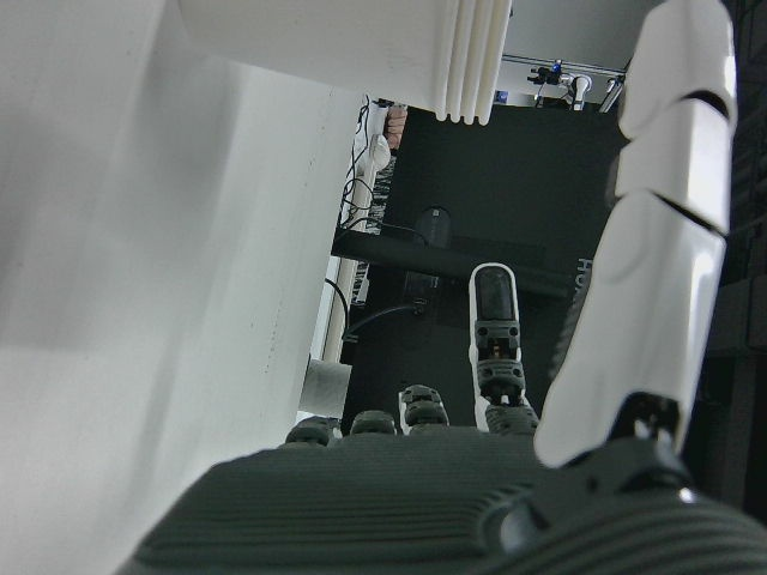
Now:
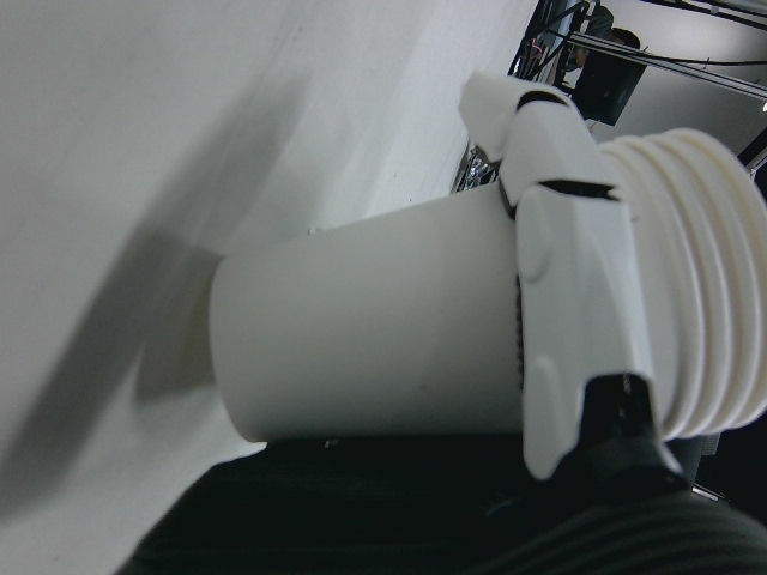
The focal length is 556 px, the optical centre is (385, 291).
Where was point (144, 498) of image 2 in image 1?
[212, 83]
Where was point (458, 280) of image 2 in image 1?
out of view
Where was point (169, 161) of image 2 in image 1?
out of view
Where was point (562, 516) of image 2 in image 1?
on the gripper
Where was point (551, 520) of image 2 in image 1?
on the gripper
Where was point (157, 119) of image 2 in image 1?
out of view
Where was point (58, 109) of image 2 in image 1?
out of view
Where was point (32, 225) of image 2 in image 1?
out of view
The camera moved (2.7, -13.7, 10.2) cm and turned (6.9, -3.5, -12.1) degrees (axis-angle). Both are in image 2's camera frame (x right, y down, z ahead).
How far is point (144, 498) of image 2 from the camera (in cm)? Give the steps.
Same point in image 1: (212, 83)
Lens distortion: small
Corrected for the turn = (212, 83) rotated by (-6.9, 3.5, 12.1) degrees = (292, 132)
Disparity in y = 132 - 498 = -366 px
Pixels from centre = 132 - 291 = -159 px
Depth = (focal length · move down - pixels from centre · move ahead) / disparity = (556 · (-13.7) - (-159) · 10.2) / (-366) = (-7617.2 - (-1621.8)) / (-366) = -5995.4 / (-366) = 16.4 cm
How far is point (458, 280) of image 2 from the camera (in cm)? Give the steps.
Same point in image 1: out of view, so can't triangulate
Depth by eye ≈ 10.0 cm
